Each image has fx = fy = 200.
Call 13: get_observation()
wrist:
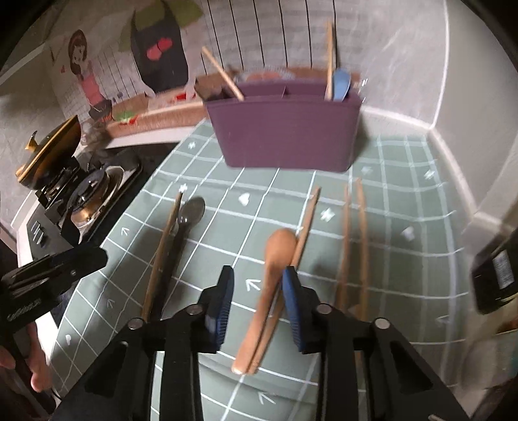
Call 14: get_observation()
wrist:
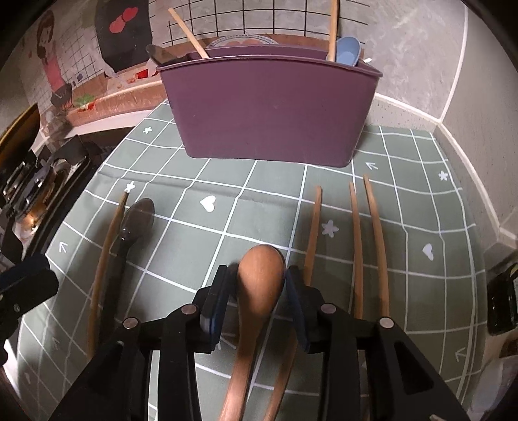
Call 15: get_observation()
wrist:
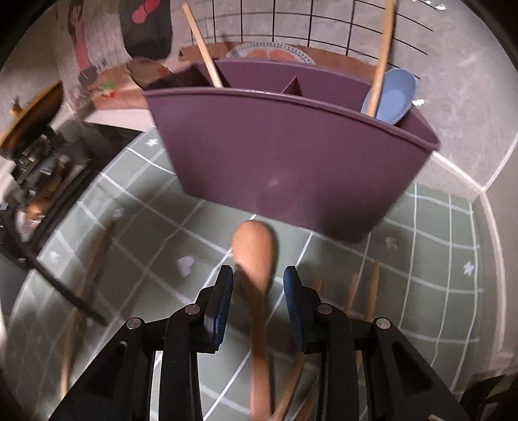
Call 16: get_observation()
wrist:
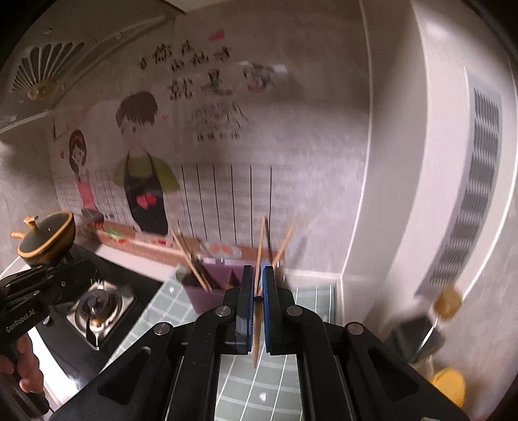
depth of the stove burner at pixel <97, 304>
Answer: Around 36.3 centimetres
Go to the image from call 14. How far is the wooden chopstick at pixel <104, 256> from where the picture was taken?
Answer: Around 13.4 centimetres
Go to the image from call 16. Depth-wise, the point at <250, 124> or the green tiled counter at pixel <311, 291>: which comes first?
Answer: The point at <250, 124>
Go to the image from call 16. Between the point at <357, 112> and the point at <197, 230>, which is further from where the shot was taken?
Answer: The point at <197, 230>
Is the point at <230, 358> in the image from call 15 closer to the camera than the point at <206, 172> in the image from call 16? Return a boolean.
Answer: True
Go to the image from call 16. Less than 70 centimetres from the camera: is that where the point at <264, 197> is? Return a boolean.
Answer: True
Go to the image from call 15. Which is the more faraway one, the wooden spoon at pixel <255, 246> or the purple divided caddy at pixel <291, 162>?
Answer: The wooden spoon
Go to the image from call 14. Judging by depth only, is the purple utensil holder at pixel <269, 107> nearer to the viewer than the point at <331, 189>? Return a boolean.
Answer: True
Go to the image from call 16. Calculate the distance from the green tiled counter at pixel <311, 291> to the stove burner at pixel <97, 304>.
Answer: Around 56.9 centimetres
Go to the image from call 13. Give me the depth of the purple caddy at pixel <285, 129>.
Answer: Around 21.5 centimetres
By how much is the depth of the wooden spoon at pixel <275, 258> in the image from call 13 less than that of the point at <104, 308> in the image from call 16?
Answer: 17.3 centimetres
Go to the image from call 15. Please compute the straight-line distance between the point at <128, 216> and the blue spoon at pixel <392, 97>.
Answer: Around 24.5 centimetres
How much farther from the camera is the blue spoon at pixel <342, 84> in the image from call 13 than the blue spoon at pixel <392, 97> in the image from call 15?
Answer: 9.9 centimetres
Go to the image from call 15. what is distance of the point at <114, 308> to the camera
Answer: Around 11.8 centimetres
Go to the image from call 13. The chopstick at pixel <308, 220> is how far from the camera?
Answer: Around 20.9 centimetres
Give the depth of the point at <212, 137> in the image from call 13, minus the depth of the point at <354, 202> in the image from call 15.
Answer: 23.0 centimetres
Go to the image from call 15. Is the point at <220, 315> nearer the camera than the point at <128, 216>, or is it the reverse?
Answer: The point at <220, 315>
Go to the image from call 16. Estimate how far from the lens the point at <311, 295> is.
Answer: Around 45.3 centimetres
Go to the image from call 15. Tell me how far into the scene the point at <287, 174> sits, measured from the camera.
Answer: Around 11.7 centimetres
